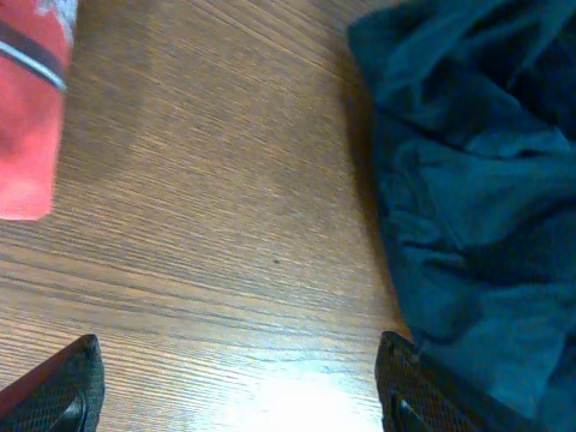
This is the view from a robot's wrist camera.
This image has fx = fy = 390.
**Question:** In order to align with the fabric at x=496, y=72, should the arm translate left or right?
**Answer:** Right.

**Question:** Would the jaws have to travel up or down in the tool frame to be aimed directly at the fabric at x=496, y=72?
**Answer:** Up.

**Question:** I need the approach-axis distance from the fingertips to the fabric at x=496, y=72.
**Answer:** ~138 millimeters.

